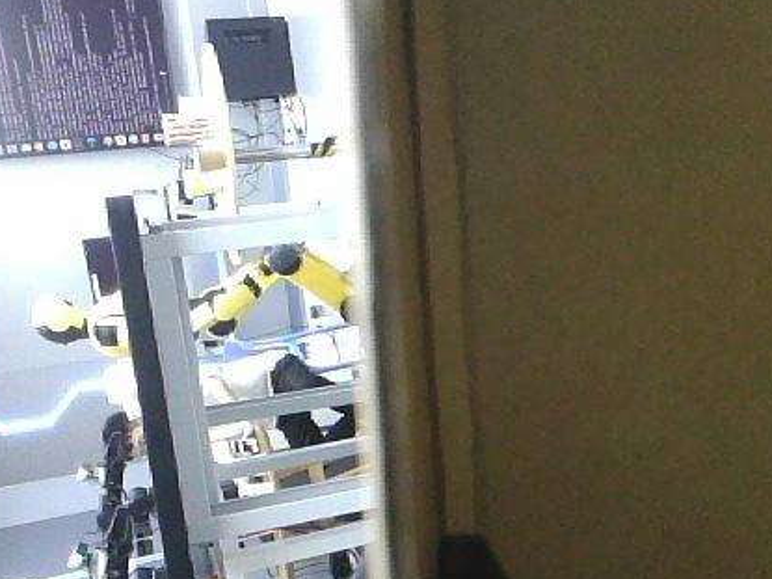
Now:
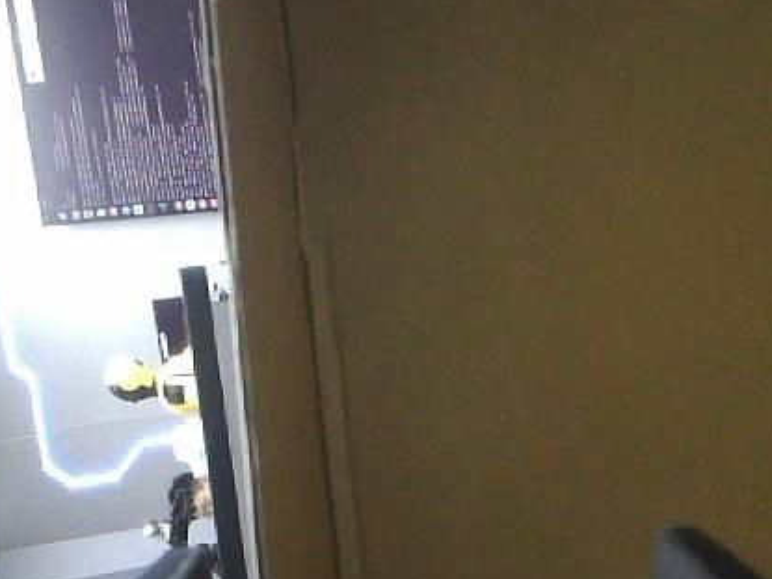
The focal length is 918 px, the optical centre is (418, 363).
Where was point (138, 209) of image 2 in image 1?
[65, 144]
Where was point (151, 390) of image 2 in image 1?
[82, 331]
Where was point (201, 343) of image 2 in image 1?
[130, 279]
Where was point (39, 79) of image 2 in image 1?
out of view
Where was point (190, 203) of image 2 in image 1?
[120, 138]
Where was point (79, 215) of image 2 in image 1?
[2, 150]
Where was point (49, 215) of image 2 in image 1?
out of view
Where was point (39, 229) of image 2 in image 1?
out of view
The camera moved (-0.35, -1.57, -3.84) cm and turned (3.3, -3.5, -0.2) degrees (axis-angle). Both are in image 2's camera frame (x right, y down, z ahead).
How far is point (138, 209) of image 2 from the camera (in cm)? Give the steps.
Same point in image 1: (65, 144)
Lens distortion: small
With the camera's turn undone = (65, 144) rotated by (-3.3, 3.5, 0.2) degrees = (132, 202)
Parallax in y = 202 - 209 = -7 px, too small to triangulate
Estimated depth ~ 387.5 cm
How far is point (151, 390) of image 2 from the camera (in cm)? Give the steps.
Same point in image 1: (82, 331)
Lens distortion: small
With the camera's turn undone = (82, 331) rotated by (-3.3, 3.5, 0.2) degrees = (144, 383)
Parallax in x = 144 - 151 = -7 px, too small to triangulate
Estimated depth ~ 284.8 cm
